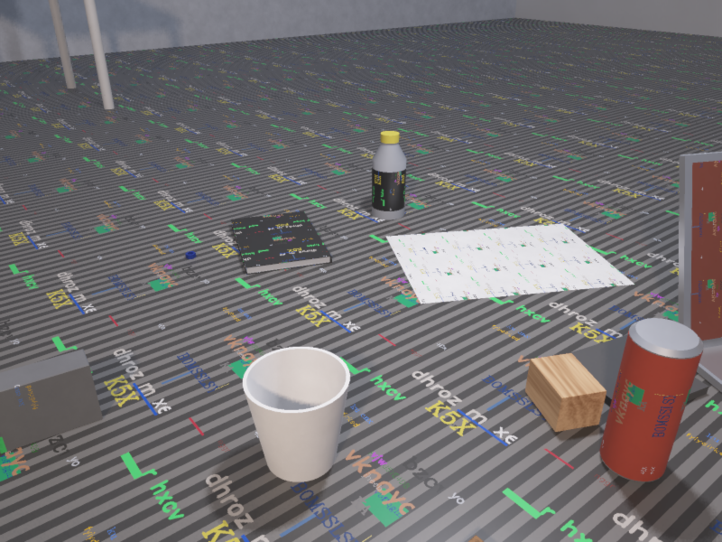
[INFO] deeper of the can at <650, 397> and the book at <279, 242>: The book.
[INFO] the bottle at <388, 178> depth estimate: 98 cm.
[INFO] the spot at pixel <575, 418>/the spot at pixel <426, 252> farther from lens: The spot at pixel <426, 252>.
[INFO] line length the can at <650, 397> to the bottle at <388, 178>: 60 cm.
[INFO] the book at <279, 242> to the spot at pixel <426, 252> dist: 22 cm.
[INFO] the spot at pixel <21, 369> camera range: 54 cm.
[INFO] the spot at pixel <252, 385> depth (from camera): 51 cm.
